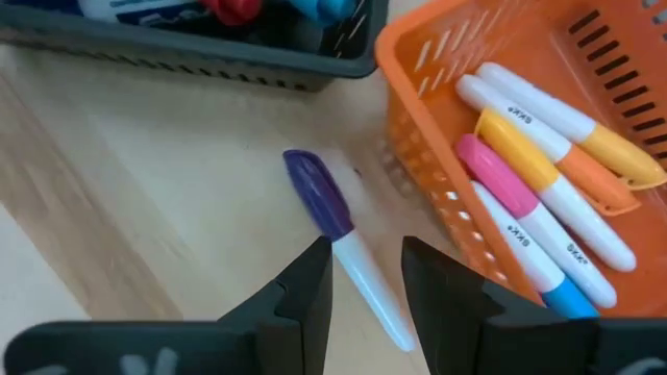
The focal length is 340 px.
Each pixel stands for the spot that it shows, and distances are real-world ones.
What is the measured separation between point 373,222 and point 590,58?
0.380 ft

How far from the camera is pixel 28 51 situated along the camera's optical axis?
0.133 m

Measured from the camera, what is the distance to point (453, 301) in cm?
6.9

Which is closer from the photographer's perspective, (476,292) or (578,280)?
(476,292)

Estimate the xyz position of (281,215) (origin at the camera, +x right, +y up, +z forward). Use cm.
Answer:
(-2.1, -1.0, 13.5)

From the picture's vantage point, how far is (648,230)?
142 mm

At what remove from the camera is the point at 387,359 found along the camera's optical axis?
0.134 metres

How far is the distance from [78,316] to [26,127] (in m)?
0.075

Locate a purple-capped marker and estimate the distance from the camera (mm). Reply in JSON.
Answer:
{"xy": [332, 213], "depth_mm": 127}

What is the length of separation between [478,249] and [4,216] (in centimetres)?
17.2

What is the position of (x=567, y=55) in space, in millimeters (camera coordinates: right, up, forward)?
(101, 58, 146)

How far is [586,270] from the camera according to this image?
0.425ft

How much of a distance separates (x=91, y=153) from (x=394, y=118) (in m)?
0.117

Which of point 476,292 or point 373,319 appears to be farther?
point 373,319

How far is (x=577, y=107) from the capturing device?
0.146 m

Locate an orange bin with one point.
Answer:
[418, 146]

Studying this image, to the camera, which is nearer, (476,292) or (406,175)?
(476,292)

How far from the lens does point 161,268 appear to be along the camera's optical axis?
5.11 inches

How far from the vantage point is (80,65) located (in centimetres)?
13.4
